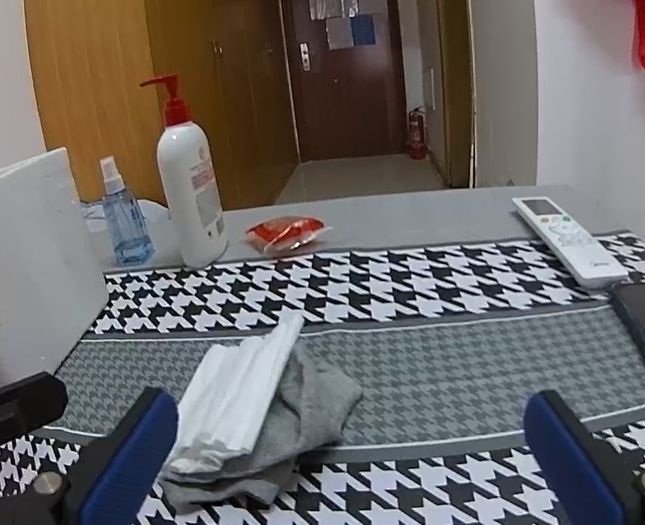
(1) For this image, is the camera closer to the point at [188, 39] or not, when compared with the point at [156, 225]?
Solution: No.
(2) Let me know the depth of the point at [314, 126]. In metres, please. No need to be exact.
Solution: Roughly 3.8 meters.
(3) Compared with the point at [471, 193], is the point at [372, 291] farther from the camera?
Solution: No.
(4) Give the depth of the point at [454, 69] relative to the camera. In metres, please. No need to be exact.
Solution: Roughly 2.4 meters.
(5) Find out if the point at [403, 103] is farther than 2.2 meters from the camera
Solution: Yes.
